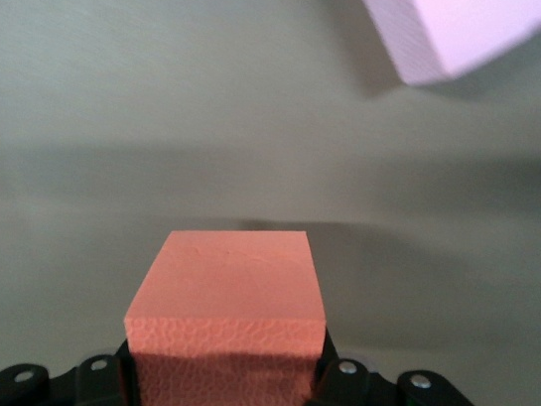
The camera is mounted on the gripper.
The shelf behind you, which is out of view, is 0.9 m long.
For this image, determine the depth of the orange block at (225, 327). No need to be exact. around 4 inches
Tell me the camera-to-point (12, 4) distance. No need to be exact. around 8 inches
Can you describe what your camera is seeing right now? I see a coral-coloured block between the black fingers of my gripper, with a pale pinkish-purple block further off on a plain grey surface.
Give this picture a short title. Two blocks on grey
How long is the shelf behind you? The shelf behind me is 0.9 m long.
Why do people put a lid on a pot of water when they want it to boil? The lid keeps heat in, so the water boils sooner.
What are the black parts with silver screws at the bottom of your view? They are the fingers of my gripper.
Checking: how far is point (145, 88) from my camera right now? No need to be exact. around 8 inches
